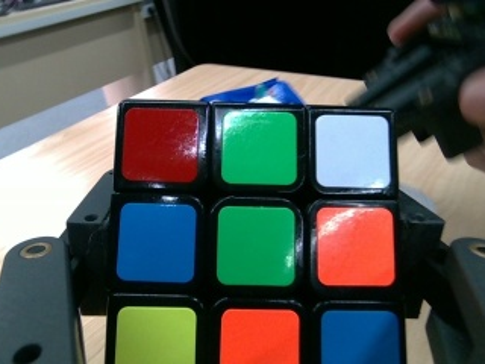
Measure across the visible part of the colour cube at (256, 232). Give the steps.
True span ≈ 6.2 cm
Edges: (109, 232), (396, 232)
Span in the image = 396 - 109 = 287 px
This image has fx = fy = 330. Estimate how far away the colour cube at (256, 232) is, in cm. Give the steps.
Depth = focal length * true span / span in the image = 330 * 6.2 / 287 = 7.1 cm
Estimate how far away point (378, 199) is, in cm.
7.1
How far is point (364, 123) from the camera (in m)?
0.07
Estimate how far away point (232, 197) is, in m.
0.07
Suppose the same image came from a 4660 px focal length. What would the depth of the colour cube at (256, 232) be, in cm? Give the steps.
Depth = focal length * true span / span in the image = 4660 * 6.2 / 287 = 100.7 cm
